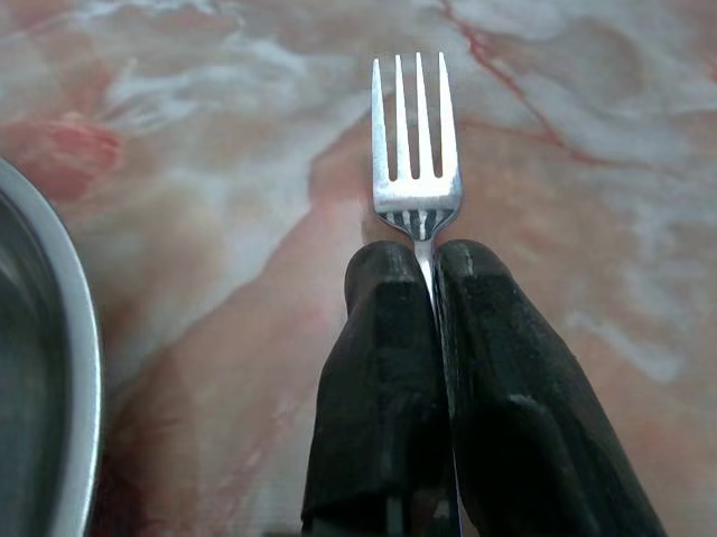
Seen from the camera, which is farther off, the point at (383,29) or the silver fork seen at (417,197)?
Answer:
The point at (383,29) is deeper.
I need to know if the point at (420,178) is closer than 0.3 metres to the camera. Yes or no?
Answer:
yes
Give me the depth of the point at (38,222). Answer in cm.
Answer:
Somewhere near 9.5 centimetres.
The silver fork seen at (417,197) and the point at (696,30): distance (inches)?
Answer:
7.5 inches
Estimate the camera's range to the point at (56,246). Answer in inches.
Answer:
Maybe 3.6 inches.
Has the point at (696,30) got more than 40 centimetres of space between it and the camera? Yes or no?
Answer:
no
